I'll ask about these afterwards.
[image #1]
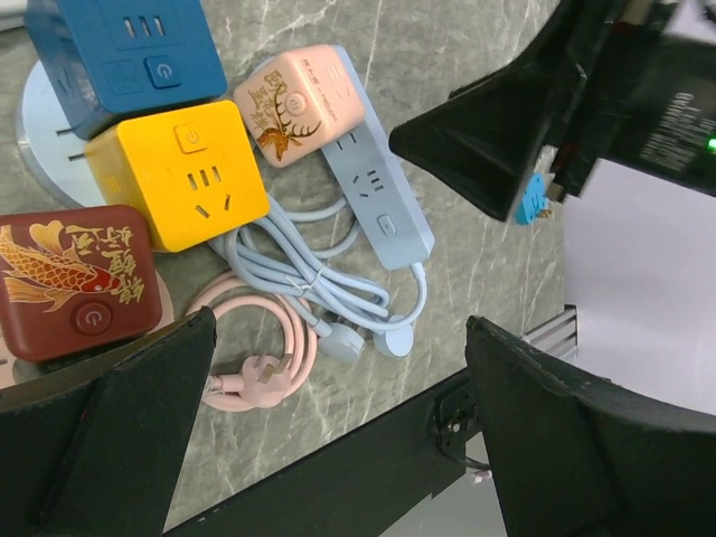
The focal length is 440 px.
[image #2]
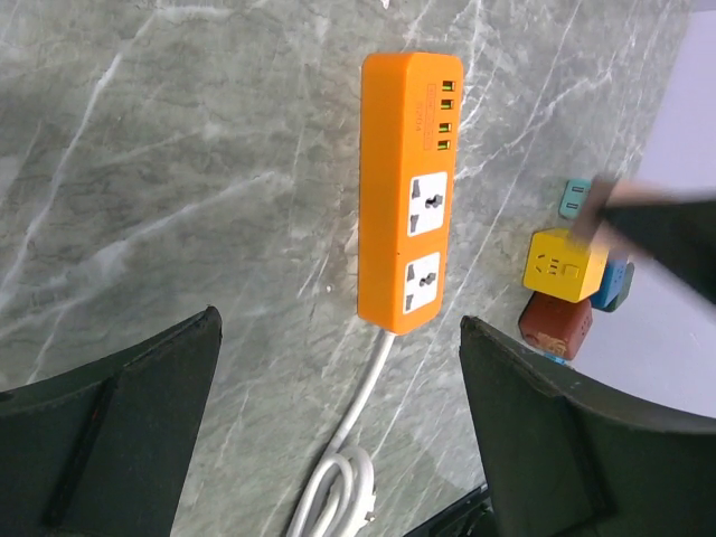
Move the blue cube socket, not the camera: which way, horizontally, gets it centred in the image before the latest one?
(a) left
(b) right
b
